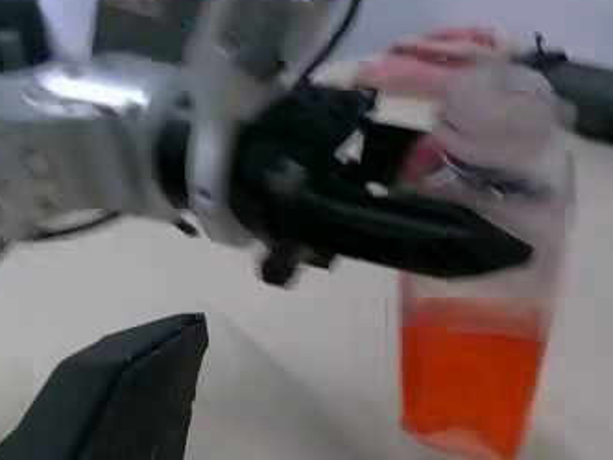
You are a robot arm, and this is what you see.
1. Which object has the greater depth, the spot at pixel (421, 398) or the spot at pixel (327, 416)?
It's the spot at pixel (327, 416).
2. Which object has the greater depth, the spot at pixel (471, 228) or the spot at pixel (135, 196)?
It's the spot at pixel (135, 196).
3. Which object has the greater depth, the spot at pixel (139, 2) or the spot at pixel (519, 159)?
It's the spot at pixel (139, 2).
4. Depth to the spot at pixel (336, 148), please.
Looks like 281 mm.
